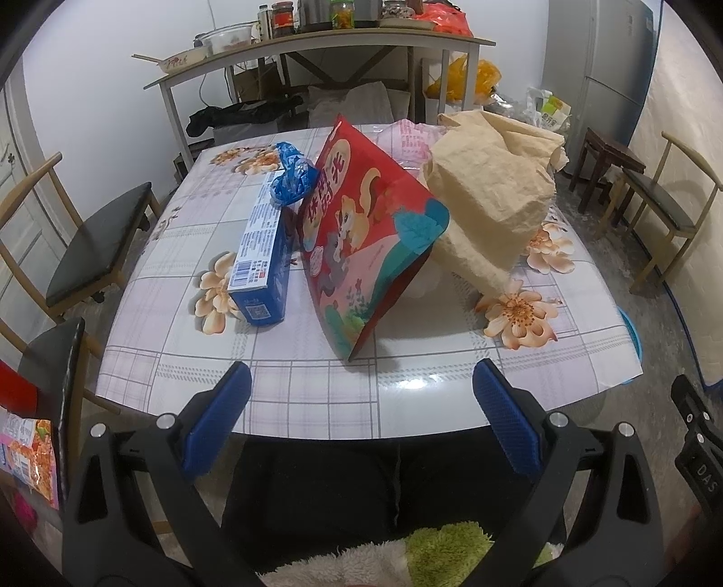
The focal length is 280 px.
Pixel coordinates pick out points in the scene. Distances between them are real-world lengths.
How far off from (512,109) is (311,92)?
1154mm

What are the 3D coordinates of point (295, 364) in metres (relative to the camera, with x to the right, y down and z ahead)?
(-0.053, 0.060, 0.208)

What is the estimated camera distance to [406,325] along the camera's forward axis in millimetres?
228

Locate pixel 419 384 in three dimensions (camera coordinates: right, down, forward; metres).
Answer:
(0.041, 0.071, 0.195)

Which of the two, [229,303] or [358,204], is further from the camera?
[229,303]

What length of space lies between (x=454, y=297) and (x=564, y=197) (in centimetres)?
157.5

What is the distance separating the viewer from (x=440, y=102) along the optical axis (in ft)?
3.623

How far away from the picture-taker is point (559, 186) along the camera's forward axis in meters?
1.324

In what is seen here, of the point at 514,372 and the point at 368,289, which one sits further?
the point at 514,372

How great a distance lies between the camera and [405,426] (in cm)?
17.6

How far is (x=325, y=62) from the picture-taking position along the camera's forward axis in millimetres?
1318

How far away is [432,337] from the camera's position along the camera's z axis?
0.219 m

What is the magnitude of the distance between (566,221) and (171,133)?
192.1cm

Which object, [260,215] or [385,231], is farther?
[260,215]

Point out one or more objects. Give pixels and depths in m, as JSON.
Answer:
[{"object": "crumpled blue wrapper", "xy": [292, 174], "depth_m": 0.241}, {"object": "crumpled tan paper bag", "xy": [493, 203], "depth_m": 0.172}, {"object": "long blue carton", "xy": [265, 253], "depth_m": 0.221}, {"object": "red snack bag", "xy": [362, 244], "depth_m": 0.171}, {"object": "table", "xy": [316, 398], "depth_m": 0.191}]

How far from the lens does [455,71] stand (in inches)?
50.26

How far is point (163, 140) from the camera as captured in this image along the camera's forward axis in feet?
3.852

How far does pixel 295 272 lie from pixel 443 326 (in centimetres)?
15.1
